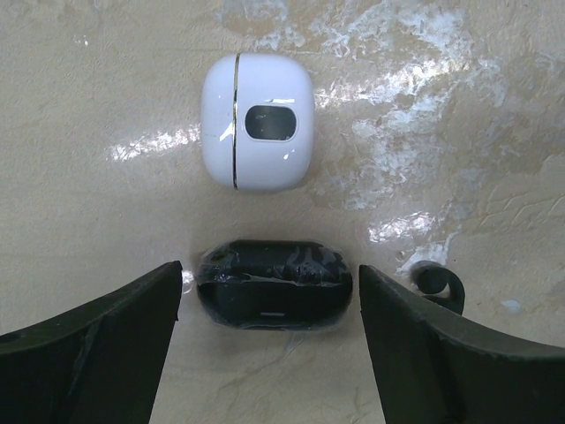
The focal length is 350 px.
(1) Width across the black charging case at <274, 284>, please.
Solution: 3.7 centimeters.
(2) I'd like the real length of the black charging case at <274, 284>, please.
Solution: 6.5 centimeters.
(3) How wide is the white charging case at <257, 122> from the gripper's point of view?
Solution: 4.3 centimeters.
